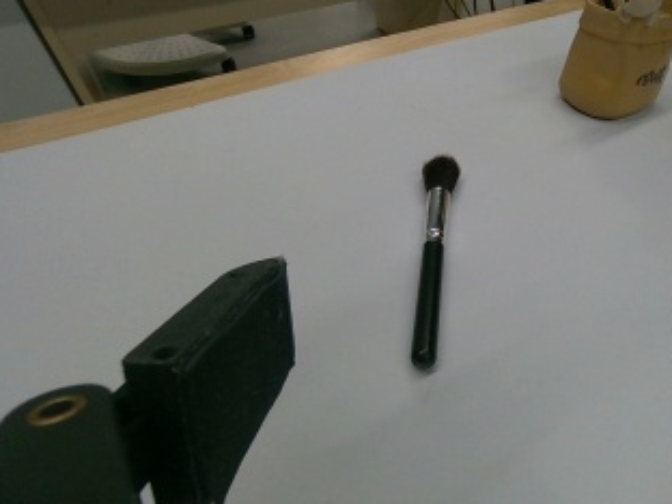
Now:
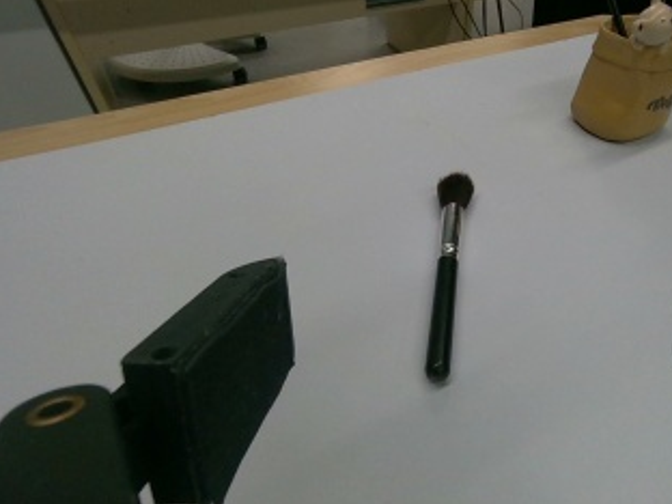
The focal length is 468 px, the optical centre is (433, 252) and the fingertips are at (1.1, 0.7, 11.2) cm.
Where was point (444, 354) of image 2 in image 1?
[430, 340]
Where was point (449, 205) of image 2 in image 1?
[434, 189]
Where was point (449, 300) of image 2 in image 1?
[434, 286]
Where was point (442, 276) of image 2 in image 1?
[427, 262]
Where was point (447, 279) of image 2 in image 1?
[433, 264]
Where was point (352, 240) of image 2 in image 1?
[337, 228]
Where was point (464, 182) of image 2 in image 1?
[449, 164]
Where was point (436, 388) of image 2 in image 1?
[422, 376]
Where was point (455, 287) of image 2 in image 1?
[441, 273]
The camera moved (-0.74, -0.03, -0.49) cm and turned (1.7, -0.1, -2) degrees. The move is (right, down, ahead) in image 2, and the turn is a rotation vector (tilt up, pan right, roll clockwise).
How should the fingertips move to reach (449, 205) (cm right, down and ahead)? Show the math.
Match in image 1: (434, 189)
Lens distortion: small
With the camera's turn undone = (434, 189) rotated by (-1.7, 0.1, 2) degrees = (437, 203)
Disparity in x = 437 - 449 = -12 px
Pixels from centre = 437 - 433 = 4 px
Depth = (focal length × move right - pixels from centre × move ahead) / disparity = (468 × (-0.74) - 4 × (-0.49)) / (-12) = (-346.32 - (-1.96)) / (-12) = -344.36 / (-12) = 28.7 cm
Right of the camera = (x - centre x) × depth / focal length = (449 - 433) × 28.7 / 468 = 1.0 cm
Down from the camera = (y - centre y) × depth / focal length = (205 - 252) × 28.7 / 468 = -2.9 cm
Offset = (right, down, depth) - fingertips = (1.0, -2.9, 28.7) - (1.1, 0.7, 11.2) = (-0.1, -3.6, 17.5) cm
Between the fingers? no
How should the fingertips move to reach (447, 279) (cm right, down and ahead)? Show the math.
Match in image 1: (433, 264)
Lens distortion: small
With the camera's turn undone = (433, 264) rotated by (-1.7, 0.1, 2) degrees = (433, 278)
Disparity in x = 433 - 447 = -14 px
Pixels from centre = 433 - 433 = 0 px
Depth = (focal length × move right - pixels from centre × move ahead) / disparity = (468 × (-0.74) - 0 × (-0.49)) / (-14) = (-346.32 - 0) / (-14) = -346.32 / (-14) = 24.7 cm
Right of the camera = (x - centre x) × depth / focal length = (447 - 433) × 24.7 / 468 = 0.7 cm
Down from the camera = (y - centre y) × depth / focal length = (279 - 252) × 24.7 / 468 = 1.4 cm
Offset = (right, down, depth) - fingertips = (0.7, 1.4, 24.7) - (1.1, 0.7, 11.2) = (-0.4, 0.7, 13.5) cm
Between the fingers? no
